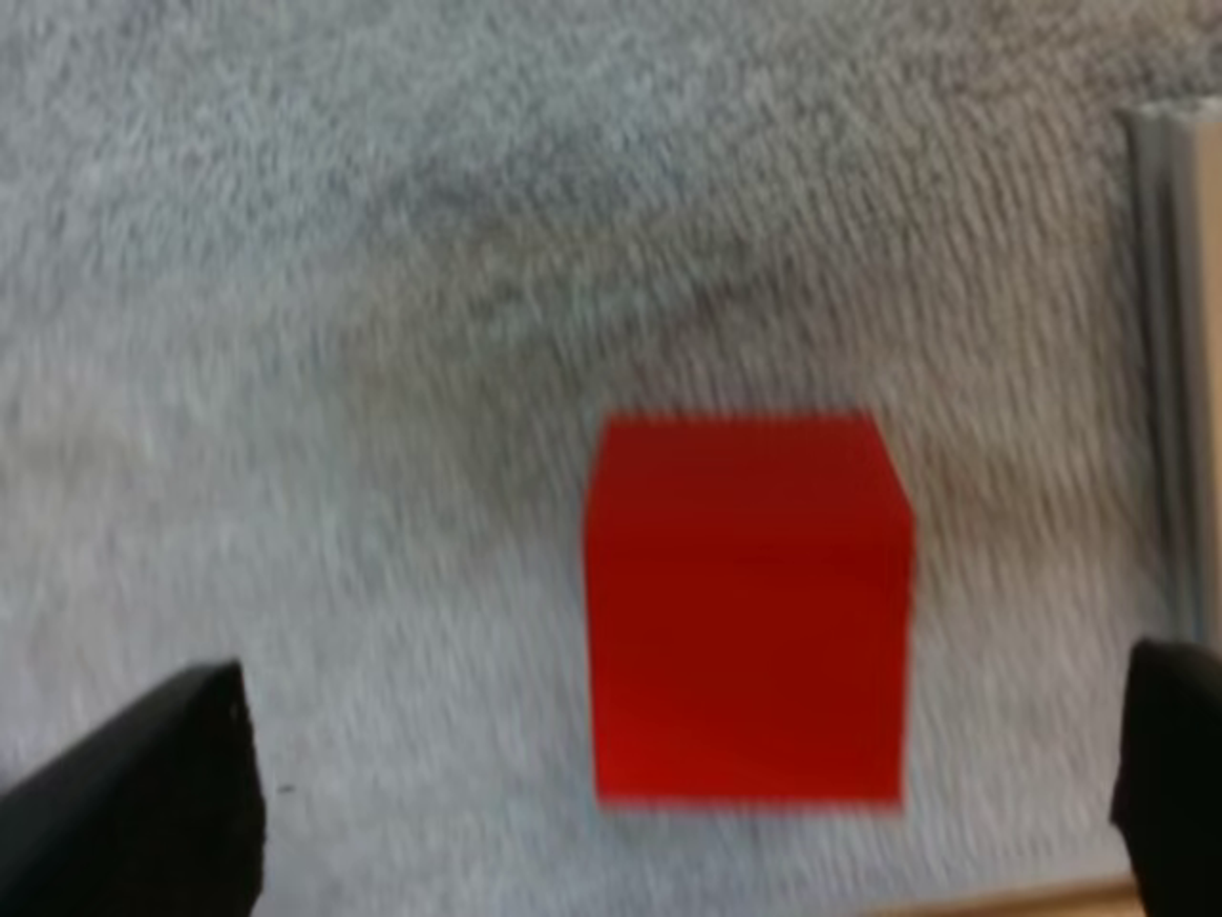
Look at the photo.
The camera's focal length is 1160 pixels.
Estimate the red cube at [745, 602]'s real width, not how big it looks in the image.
3.6 cm.
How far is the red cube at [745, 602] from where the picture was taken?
12.9 cm.
